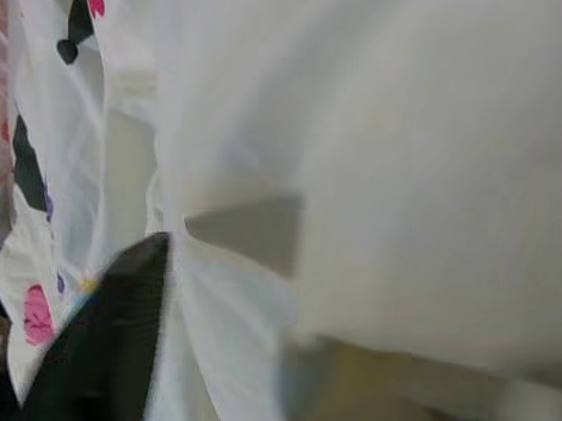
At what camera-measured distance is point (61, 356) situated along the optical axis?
7.7cm

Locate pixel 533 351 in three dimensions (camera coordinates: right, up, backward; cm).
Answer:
(4.7, -2.6, -9.6)

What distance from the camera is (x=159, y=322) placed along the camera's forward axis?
103 mm

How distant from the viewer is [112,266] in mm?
97

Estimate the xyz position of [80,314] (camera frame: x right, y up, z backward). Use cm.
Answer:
(-3.5, -1.8, -8.5)

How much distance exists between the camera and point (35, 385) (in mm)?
74

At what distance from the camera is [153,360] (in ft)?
0.323

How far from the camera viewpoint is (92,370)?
0.077 meters

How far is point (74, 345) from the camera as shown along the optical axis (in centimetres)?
7.9

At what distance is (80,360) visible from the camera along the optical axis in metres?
0.077

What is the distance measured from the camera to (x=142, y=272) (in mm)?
99
